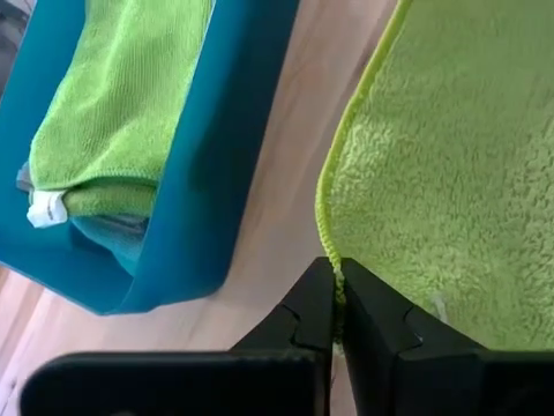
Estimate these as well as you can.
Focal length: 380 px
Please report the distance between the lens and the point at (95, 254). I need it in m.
It's roughly 0.282 metres from the lens.
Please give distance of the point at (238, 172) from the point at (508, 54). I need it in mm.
About 142 millimetres apart.
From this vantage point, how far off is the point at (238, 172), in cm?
I'd estimate 21.2 centimetres.
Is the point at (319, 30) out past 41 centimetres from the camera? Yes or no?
No
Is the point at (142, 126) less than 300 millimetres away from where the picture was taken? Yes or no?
Yes
